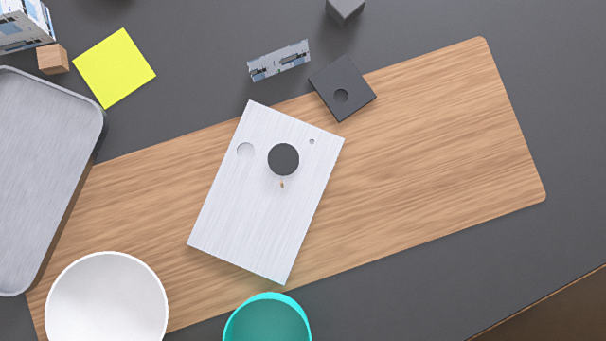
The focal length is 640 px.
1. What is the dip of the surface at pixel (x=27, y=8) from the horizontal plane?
About 90°.
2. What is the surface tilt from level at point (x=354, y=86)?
About 0°.
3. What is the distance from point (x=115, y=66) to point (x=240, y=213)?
About 26 centimeters.
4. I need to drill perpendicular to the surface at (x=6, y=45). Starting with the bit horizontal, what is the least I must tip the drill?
About 0°.
